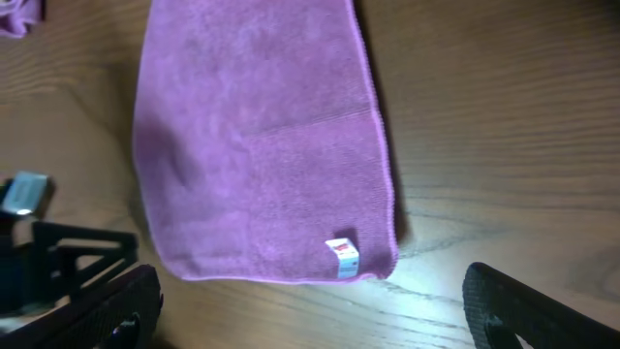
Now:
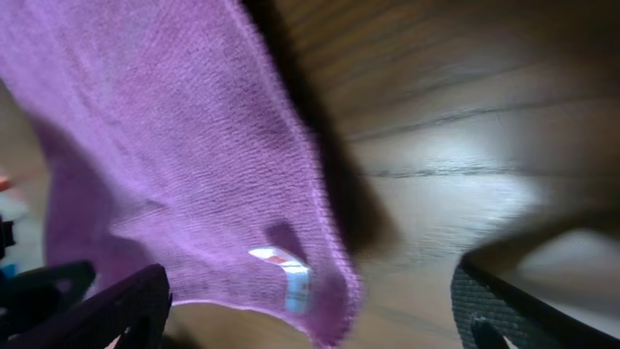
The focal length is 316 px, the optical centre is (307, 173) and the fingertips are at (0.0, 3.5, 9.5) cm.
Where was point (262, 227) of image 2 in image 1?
[334, 229]
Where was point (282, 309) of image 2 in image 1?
[334, 278]
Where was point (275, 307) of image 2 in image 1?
[327, 278]
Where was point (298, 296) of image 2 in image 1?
[350, 269]
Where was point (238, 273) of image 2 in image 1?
[294, 262]
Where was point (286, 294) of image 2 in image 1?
[339, 269]
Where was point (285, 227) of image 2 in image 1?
[354, 228]
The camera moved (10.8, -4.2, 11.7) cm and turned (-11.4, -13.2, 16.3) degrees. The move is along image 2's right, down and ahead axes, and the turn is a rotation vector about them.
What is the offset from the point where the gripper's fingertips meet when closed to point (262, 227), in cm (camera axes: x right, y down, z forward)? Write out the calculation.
Same point in image 1: (334, 229)
Lens distortion: small
With the camera's turn undone = (334, 229) rotated by (11.4, 13.2, -16.3) degrees = (415, 147)
Parallax in x = 415 - 262 = 153 px
Pixels from centre = 415 - 307 = 108 px
Depth = (focal length × move right - pixels from centre × move ahead) / parallax = (316 × 10.8 - 108 × 11.7) / 153 = (3412.8 - 1263.6) / 153 = 2149.2 / 153 = 14.0 cm
Right of the camera = (x - centre x) × depth / focal length = (262 - 307) × 14.0 / 316 = -2.0 cm
Down from the camera = (y - centre y) × depth / focal length = (227 - 173) × 14.0 / 316 = 2.4 cm
Offset = (right, down, depth) - fingertips = (-2.0, 2.4, 14.0) - (0.0, 3.5, 9.5) = (-2.0, -1.1, 4.5) cm
If I closed now, would that point be between the fingertips? no
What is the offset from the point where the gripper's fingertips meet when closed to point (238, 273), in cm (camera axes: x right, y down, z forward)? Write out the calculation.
Same point in image 1: (294, 262)
Lens distortion: small
With the camera's turn undone = (294, 262) rotated by (11.4, 13.2, -16.3) degrees = (383, 189)
Parallax in x = 383 - 238 = 145 px
Pixels from centre = 383 - 307 = 76 px
Depth = (focal length × move right - pixels from centre × move ahead) / parallax = (316 × 10.8 - 76 × 11.7) / 145 = (3412.8 - 889.2) / 145 = 2523.6 / 145 = 17.4 cm
Right of the camera = (x - centre x) × depth / focal length = (238 - 307) × 17.4 / 316 = -3.8 cm
Down from the camera = (y - centre y) × depth / focal length = (273 - 173) × 17.4 / 316 = 5.5 cm
Offset = (right, down, depth) - fingertips = (-3.8, 5.5, 17.4) - (0.0, 3.5, 9.5) = (-3.8, 2.0, 7.9) cm
If I closed now, would that point be between the fingertips? no
